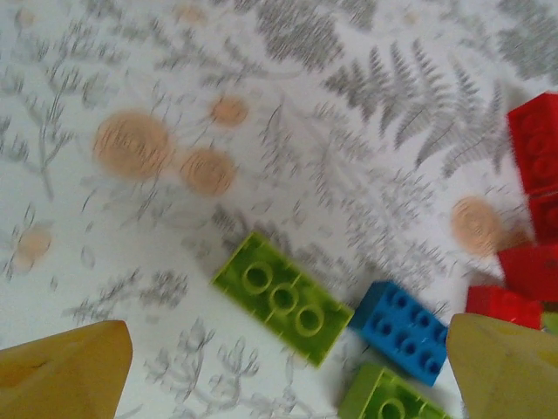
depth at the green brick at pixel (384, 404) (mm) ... 160
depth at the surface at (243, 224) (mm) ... 185
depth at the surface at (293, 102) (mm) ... 210
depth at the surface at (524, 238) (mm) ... 231
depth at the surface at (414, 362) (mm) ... 172
